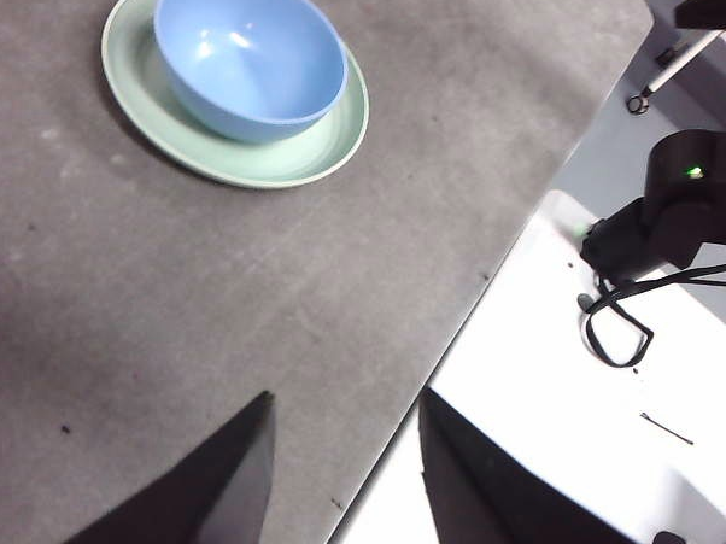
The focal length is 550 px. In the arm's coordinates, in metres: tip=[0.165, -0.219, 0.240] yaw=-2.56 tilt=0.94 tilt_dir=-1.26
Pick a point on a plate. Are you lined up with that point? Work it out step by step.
Plate: pixel (316, 153)
Spot straight below the gripper: (217, 523)
Error right in the picture ≈ 0.044 m
Error up in the picture ≈ 0.267 m
Picture right, in the arm's axes = (cos(yaw), sin(yaw)) = (cos(-2.56), sin(-2.56)) = (-0.836, -0.549)
Picture up, in the arm's axes = (-sin(yaw), cos(yaw)) = (0.549, -0.836)
Move = error right × picture right + error up × picture up = 0.044 × (-0.836, -0.549) + 0.267 × (0.549, -0.836) = (0.110, -0.247) m
Target = tip + move = (0.165, -0.219) + (0.110, -0.247) = (0.275, -0.466) m
Distance to move = √(0.110² + (-0.247)²) = 0.270 m
Lined up (within 0.02 m)? 0.270 ≥ 0.02, so no
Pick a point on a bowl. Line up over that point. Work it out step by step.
Bowl: pixel (250, 57)
Spot straight below the gripper: (217, 523)
Error right in the picture ≈ -0.017 m, ignoring height (the point only appears right of the landing spot because of the viewpoint)
Error up in the picture ≈ 0.339 m
Picture right, in the arm's axes = (cos(yaw), sin(yaw)) = (cos(-2.56), sin(-2.56)) = (-0.836, -0.549)
Picture up, in the arm's axes = (-sin(yaw), cos(yaw)) = (0.549, -0.836)
Move = error right × picture right + error up × picture up = -0.017 × (-0.836, -0.549) + 0.339 × (0.549, -0.836) = (0.200, -0.274) m
Target = tip + move = (0.165, -0.219) + (0.200, -0.274) = (0.365, -0.493) m
Distance to move = √(0.200² + (-0.274)²) = 0.339 m
Lined up to begin with (within 0.02 m)? 0.339 ≥ 0.02, so no
